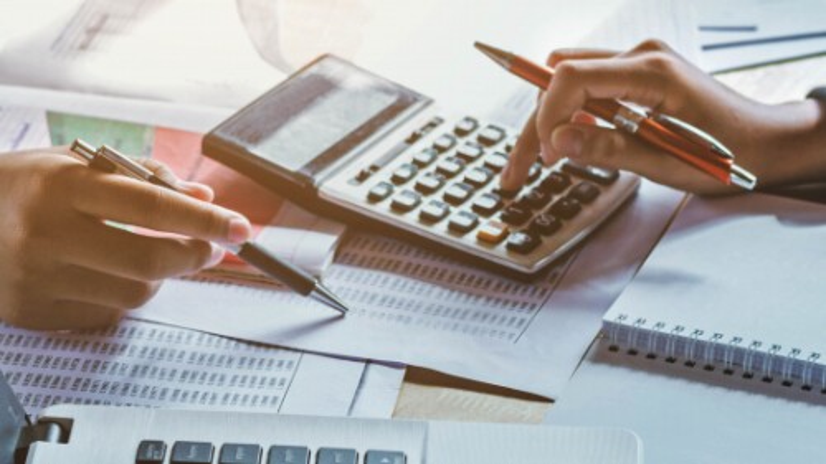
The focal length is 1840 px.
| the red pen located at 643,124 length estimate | 133 mm |
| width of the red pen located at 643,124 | 12 mm |
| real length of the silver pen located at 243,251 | 129 mm |
